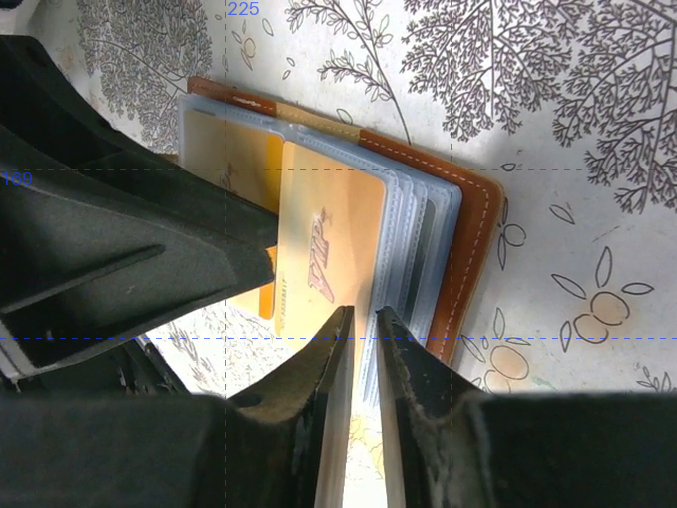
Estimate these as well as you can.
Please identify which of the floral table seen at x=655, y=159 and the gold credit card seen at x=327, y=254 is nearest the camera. floral table
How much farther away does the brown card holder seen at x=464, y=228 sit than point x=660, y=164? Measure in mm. 37
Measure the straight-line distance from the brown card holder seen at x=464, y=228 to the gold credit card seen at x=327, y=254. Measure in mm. 52
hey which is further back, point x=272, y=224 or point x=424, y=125 point x=272, y=224
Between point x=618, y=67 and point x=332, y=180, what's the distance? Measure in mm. 87
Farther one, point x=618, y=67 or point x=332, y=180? point x=332, y=180
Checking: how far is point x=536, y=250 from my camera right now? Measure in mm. 125
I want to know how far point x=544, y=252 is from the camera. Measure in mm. 123
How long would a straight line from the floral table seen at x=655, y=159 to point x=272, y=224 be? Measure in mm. 131
